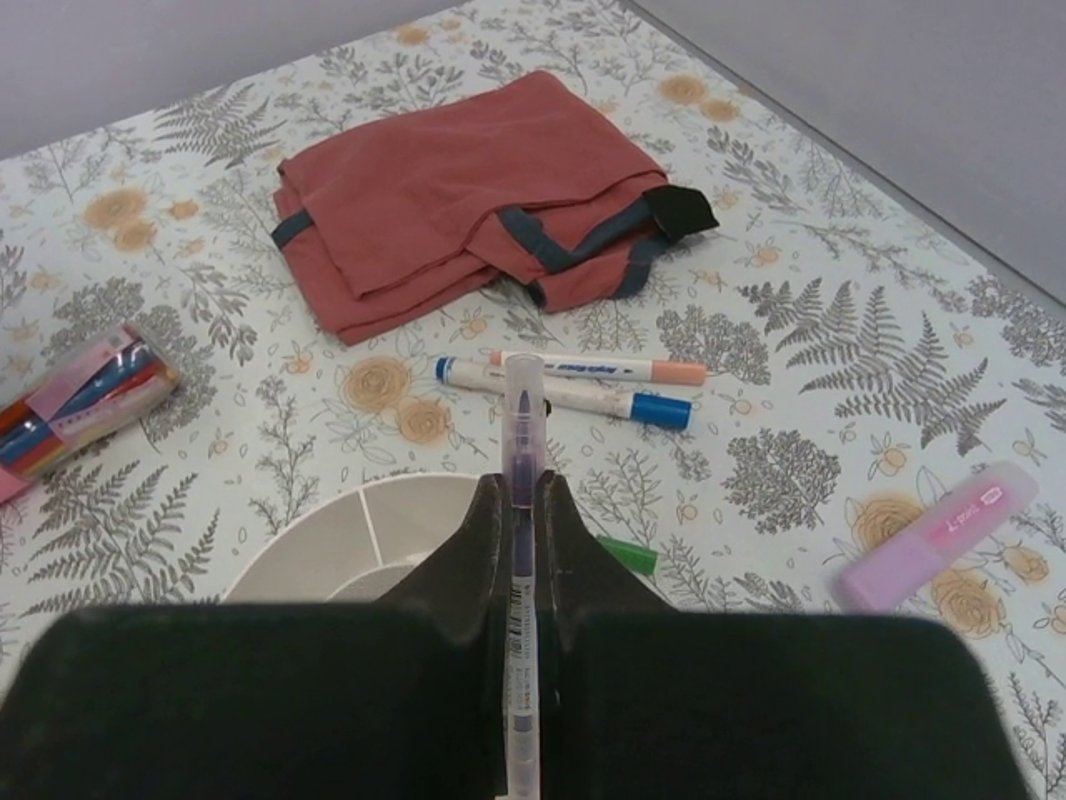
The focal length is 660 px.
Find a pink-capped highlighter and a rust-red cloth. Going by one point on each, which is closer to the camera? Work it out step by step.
Pink-capped highlighter: at (878, 582), depth: about 28.9 cm
Rust-red cloth: at (405, 209), depth: about 43.1 cm
Comparison: 28.9 < 43.1
Closer to the camera: pink-capped highlighter
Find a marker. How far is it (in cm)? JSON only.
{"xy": [638, 407], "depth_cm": 35.1}
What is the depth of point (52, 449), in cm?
34.5
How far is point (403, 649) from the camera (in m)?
0.04
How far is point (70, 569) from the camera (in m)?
0.33
